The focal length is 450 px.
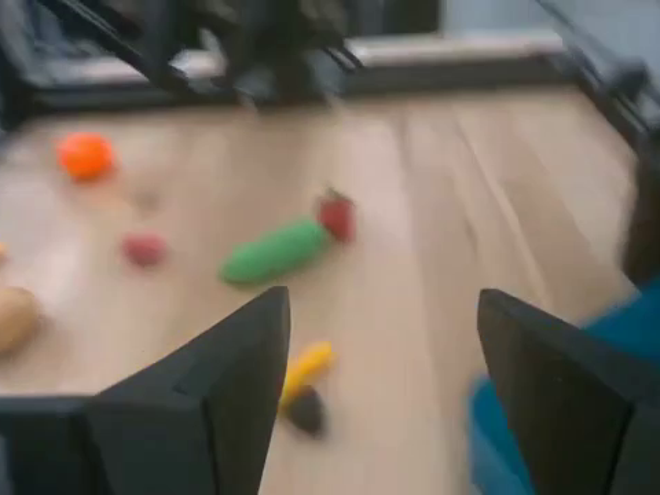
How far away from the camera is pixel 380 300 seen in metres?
0.34

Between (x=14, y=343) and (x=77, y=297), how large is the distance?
0.180 feet

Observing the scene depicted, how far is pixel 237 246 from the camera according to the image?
0.40m

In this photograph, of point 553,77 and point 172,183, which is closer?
point 172,183

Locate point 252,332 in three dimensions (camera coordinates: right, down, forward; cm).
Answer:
(-1.4, 1.5, 8.1)

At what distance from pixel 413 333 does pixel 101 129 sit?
490 mm

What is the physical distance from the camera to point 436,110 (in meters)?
0.55

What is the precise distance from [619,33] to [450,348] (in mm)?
3697

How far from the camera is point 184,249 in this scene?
1.313 feet

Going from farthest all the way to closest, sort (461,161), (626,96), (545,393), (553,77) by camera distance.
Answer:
(553,77)
(626,96)
(461,161)
(545,393)

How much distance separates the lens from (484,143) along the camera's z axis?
48.8 centimetres

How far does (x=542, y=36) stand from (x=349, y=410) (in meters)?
0.64

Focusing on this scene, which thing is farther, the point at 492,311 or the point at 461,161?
the point at 461,161

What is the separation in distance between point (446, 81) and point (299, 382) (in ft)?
1.48

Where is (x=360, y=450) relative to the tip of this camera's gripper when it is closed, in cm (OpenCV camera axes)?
(0.5, 10.1, 15.3)

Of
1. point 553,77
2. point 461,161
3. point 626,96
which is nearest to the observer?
point 461,161

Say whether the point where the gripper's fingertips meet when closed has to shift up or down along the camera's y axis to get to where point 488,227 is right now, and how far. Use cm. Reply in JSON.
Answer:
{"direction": "up", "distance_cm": 3.6}

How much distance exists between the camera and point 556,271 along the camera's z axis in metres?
0.35

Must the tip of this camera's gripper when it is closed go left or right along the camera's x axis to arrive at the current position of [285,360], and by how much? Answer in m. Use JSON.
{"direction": "left", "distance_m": 0.024}

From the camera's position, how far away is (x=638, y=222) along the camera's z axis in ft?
0.99

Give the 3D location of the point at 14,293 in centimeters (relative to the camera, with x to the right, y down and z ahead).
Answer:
(-23.2, 3.4, 33.2)

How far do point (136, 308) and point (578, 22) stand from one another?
3.92 m

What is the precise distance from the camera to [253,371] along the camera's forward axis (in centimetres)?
8.0

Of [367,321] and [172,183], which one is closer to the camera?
[367,321]

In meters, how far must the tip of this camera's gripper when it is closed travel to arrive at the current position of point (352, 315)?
0.23

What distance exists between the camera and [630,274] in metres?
0.33

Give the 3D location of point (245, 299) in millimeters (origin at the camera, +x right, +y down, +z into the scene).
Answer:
(-66, 40, 353)
